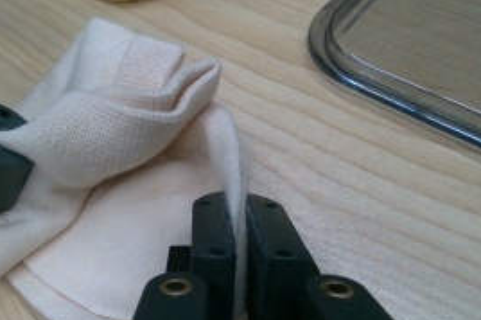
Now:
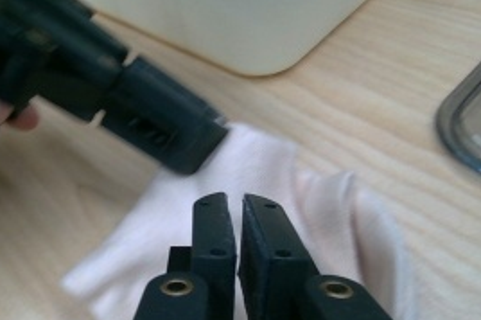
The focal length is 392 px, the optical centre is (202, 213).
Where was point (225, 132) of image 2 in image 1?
moved
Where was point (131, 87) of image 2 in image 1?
moved
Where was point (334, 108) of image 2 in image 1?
[206, 29]
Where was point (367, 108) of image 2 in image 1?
[240, 27]
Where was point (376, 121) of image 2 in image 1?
[248, 40]
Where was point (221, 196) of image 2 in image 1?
moved
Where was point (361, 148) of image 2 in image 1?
[231, 68]
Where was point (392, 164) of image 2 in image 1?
[261, 83]
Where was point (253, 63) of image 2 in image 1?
out of view
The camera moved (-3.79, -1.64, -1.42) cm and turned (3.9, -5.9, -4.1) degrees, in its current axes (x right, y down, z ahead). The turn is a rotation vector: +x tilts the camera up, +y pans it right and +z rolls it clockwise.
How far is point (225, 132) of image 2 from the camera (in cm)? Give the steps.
In image 1: it moved, so can't triangulate
Depth ≈ 13.0 cm
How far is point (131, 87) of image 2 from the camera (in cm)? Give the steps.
In image 1: it moved, so can't triangulate
Depth ≈ 12.3 cm
